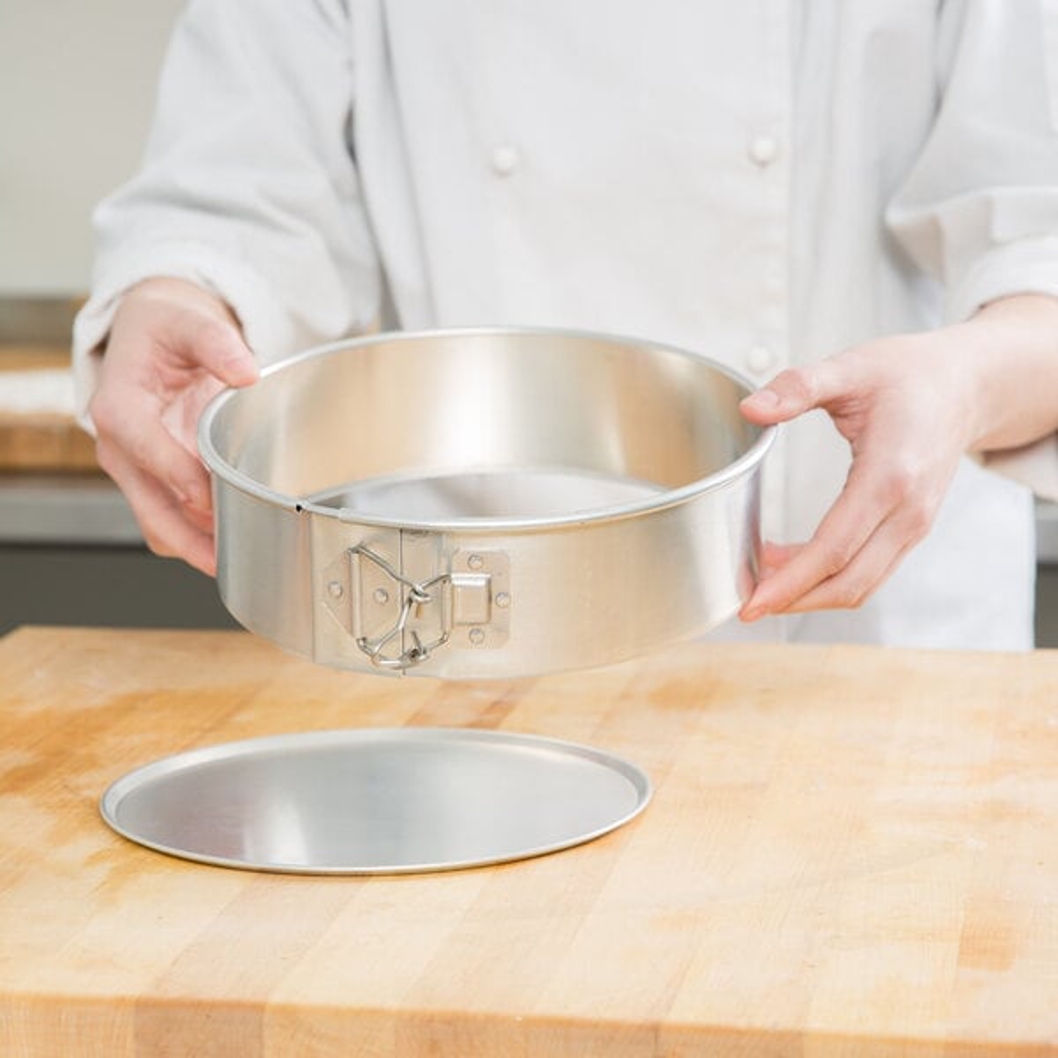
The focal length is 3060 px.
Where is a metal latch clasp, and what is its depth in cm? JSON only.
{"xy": [427, 607], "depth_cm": 128.5}
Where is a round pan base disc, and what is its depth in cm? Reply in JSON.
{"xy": [376, 803], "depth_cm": 141.0}
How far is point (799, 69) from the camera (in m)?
1.747
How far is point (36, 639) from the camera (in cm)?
168.6
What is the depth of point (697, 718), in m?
1.528
